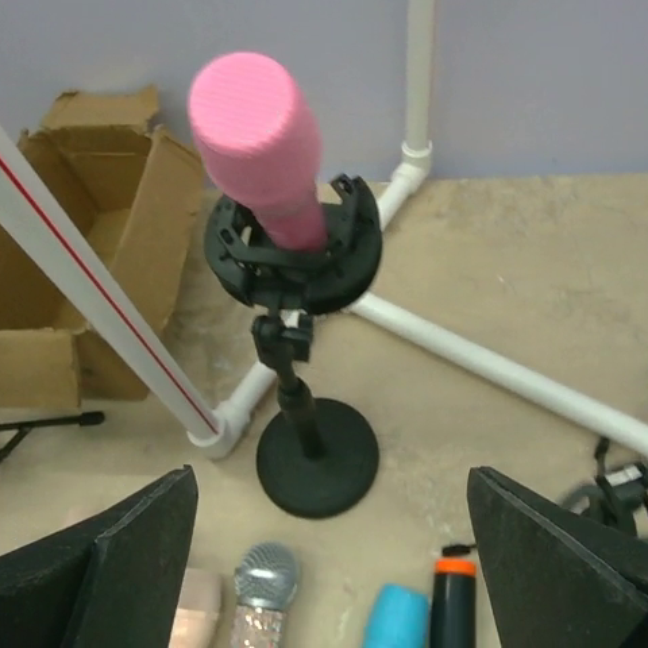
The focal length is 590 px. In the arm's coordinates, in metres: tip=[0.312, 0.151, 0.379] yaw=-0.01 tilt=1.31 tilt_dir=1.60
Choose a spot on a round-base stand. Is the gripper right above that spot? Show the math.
Round-base stand: pixel (317, 466)
Spot straight below the gripper: (397, 624)
Error right in the image ≈ -0.061 m
Error up in the image ≈ 0.127 m
Image right, in the arm's axes = (cos(yaw), sin(yaw)) = (cos(-0.01), sin(-0.01)) = (1.000, -0.010)
Image up, in the arm's axes = (-sin(yaw), cos(yaw)) = (0.010, 1.000)
Move = error right · image right + error up · image up = -0.061 · (1.000, -0.010) + 0.127 · (0.010, 1.000) = (-0.060, 0.128) m
Goal = tip + move = (0.312, 0.151) + (-0.060, 0.128) = (0.252, 0.279) m
Length of the move = √((-0.060)² + 0.128²) = 0.141 m
Lined up (within 0.02 m)? 0.141 ≥ 0.02, so no
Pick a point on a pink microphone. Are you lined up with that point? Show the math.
Pink microphone: pixel (258, 142)
Spot straight below the gripper: (397, 624)
Error right in the image ≈ -0.021 m
Error up in the image ≈ 0.106 m
Image right, in the arm's axes = (cos(yaw), sin(yaw)) = (cos(-0.01), sin(-0.01)) = (1.000, -0.010)
Image up, in the arm's axes = (-sin(yaw), cos(yaw)) = (0.010, 1.000)
Move = error right · image right + error up · image up = -0.021 · (1.000, -0.010) + 0.106 · (0.010, 1.000) = (-0.020, 0.106) m
Goal = tip + move = (0.312, 0.151) + (-0.020, 0.106) = (0.292, 0.257) m
Length of the move = √((-0.020)² + 0.106²) = 0.108 m
Lined up (within 0.02 m)? 0.108 ≥ 0.02, so no
